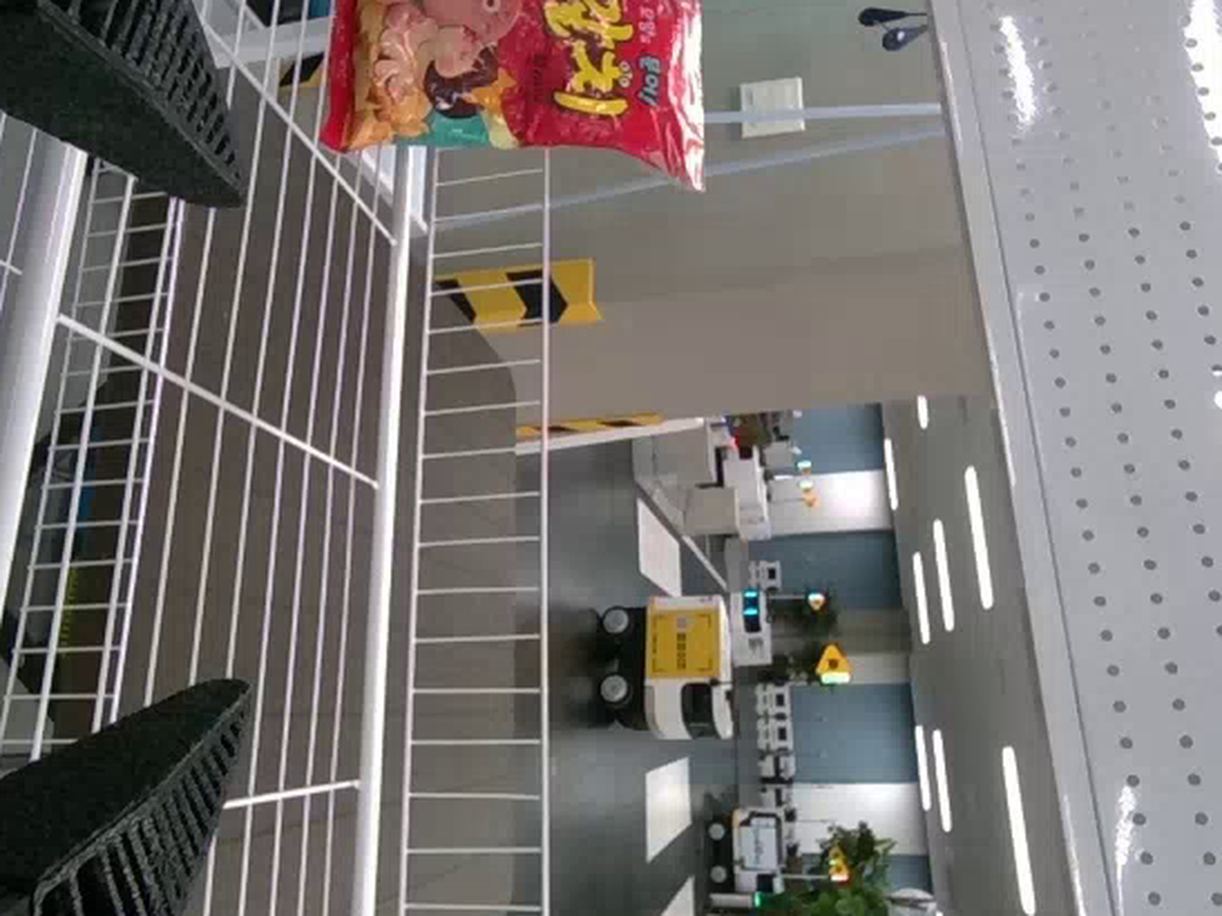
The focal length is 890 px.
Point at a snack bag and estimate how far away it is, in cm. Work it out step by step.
Pixel: (485, 32)
Opposite edges: (334, 25), (697, 56)
Apparent size = sqrt((697 - 334)^2 + (56 - 25)^2) = 364 px
Actual size: about 21.5 cm
Distance from the camera = focal length * actual size / apparent size = 890 * 21.5 / 364 = 52.6 cm
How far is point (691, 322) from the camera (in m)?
1.79
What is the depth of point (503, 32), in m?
0.49
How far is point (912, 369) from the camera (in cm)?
205.0
